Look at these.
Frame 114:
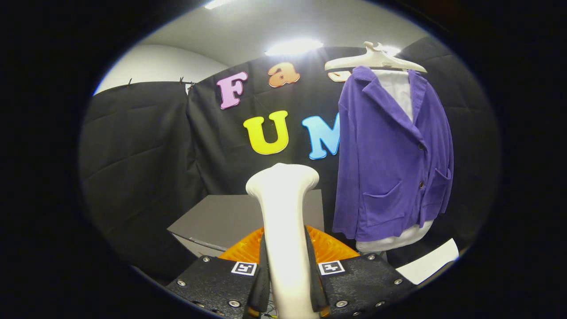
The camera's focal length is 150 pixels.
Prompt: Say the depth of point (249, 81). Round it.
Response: Roughly 88 centimetres.

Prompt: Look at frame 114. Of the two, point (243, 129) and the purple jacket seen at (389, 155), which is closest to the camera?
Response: The purple jacket seen at (389, 155).

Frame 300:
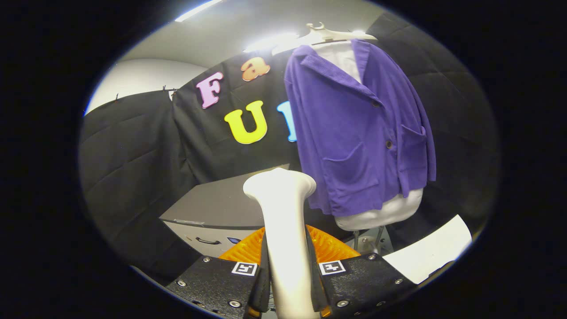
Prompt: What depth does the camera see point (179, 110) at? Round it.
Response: Roughly 89 centimetres.

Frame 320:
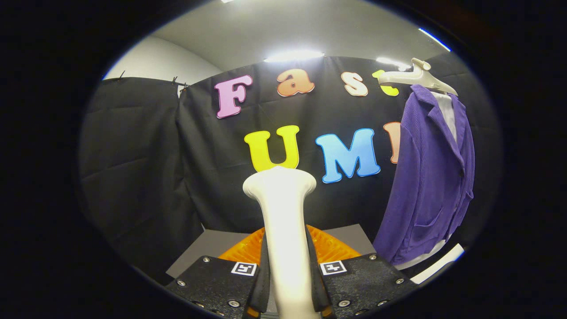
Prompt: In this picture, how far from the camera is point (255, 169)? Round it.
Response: Roughly 84 centimetres.

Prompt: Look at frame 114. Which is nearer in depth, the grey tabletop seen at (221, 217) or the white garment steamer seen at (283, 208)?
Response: The white garment steamer.

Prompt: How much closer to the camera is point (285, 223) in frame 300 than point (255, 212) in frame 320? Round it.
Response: 73 centimetres.

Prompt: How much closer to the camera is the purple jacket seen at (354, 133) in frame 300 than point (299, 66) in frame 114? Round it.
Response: 46 centimetres.

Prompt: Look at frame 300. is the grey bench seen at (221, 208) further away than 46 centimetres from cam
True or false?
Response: False.

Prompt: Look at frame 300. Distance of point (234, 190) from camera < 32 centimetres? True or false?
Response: False.

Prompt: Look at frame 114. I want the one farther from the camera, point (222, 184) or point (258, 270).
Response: Point (222, 184).

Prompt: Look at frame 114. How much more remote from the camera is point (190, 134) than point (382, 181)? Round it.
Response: Roughly 58 centimetres.

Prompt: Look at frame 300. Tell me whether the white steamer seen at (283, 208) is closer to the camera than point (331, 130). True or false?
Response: True.

